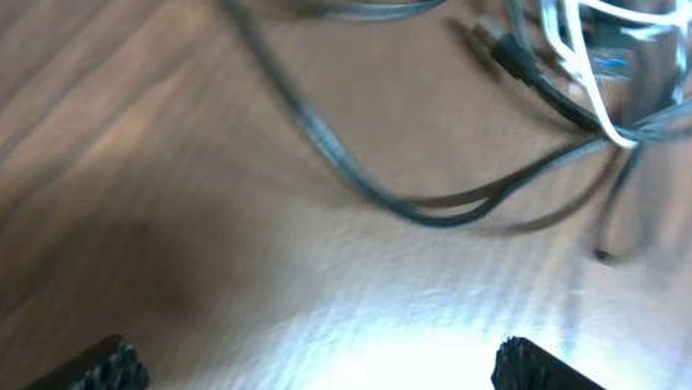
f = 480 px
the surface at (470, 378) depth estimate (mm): 190
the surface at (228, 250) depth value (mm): 168
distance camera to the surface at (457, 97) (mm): 209
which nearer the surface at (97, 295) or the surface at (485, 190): surface at (97, 295)
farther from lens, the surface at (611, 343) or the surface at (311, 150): surface at (611, 343)
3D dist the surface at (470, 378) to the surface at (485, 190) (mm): 77
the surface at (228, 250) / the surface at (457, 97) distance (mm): 116
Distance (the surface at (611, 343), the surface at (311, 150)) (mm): 156
